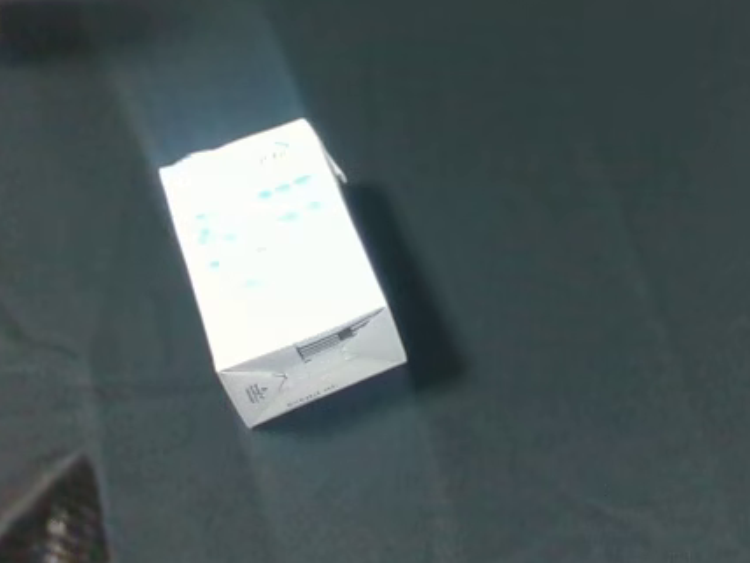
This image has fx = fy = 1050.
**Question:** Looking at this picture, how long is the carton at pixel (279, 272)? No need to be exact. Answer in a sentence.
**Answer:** The longest measurement of the carton at pixel (279, 272) is around 11 cm.

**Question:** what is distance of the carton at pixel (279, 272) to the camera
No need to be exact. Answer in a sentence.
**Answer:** The distance between the lens and the carton at pixel (279, 272) is 38 cm.

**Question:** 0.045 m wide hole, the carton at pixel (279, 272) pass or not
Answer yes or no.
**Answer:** No.

